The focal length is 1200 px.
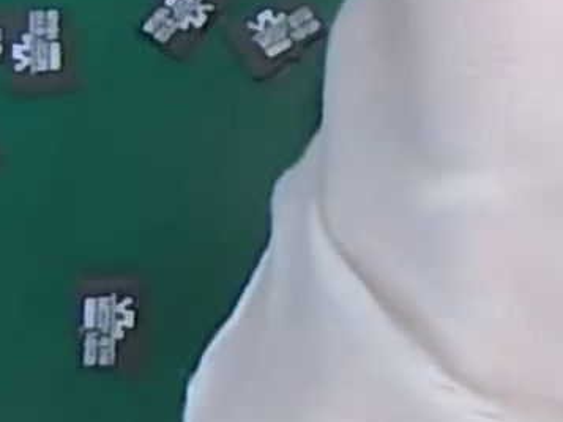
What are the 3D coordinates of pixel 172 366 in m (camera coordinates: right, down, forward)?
(-0.017, 0.024, 0.190)

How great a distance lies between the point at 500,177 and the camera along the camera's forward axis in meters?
0.107

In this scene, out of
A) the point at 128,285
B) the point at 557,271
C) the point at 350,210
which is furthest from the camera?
the point at 128,285

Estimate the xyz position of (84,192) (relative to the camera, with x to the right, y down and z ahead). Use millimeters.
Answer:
(-32, -3, 197)

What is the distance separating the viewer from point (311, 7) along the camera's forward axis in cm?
20.4

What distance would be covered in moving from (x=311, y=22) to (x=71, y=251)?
0.181 feet

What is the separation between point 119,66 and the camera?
202 millimetres

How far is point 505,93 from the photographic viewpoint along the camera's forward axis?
0.107 metres

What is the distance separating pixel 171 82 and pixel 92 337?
44 millimetres

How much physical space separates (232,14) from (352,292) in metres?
0.093

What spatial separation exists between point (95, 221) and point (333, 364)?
83 mm

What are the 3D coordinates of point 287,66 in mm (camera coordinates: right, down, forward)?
(1, -24, 203)

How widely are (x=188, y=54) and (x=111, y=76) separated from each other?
13mm

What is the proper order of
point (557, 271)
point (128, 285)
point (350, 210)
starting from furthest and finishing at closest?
point (128, 285)
point (350, 210)
point (557, 271)

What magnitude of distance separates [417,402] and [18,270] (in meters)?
0.097

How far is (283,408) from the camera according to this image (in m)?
0.127

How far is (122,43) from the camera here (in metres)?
0.203

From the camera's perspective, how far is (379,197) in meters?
0.121

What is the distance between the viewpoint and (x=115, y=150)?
19.9 cm

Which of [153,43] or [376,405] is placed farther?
[153,43]

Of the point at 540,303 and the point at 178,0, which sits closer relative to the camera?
the point at 540,303

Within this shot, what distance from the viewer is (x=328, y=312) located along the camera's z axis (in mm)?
125
